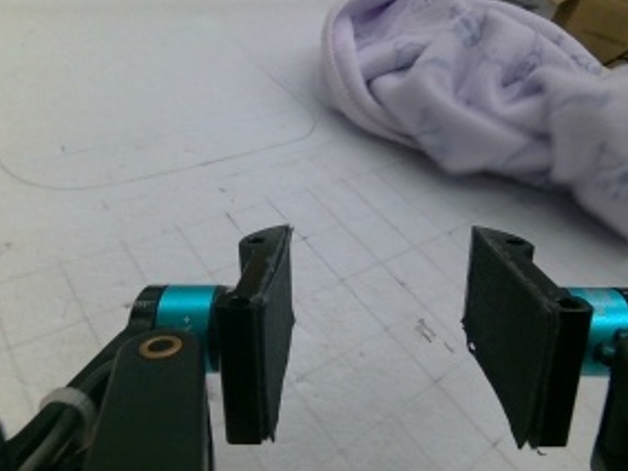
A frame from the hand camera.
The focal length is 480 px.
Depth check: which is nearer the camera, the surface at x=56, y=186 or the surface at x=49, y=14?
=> the surface at x=56, y=186
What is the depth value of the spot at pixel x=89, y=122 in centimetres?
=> approx. 21.2 centimeters
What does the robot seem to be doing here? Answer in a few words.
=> Possibly getting ready to handle fabric
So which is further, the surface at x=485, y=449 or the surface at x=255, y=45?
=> the surface at x=255, y=45
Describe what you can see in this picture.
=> Two black gripper jaws with bright blue metal parts reach in from the bottom of the view, with nothing between them. Beyond them is a pale, marked surface with thin grid lines and a curved line drawn on it. A crumpled, pale lavender piece of fabric with a faint bluish pattern lies at the upper right, with something brown partly visible behind it.
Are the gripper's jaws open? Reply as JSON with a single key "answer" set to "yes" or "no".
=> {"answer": "yes"}
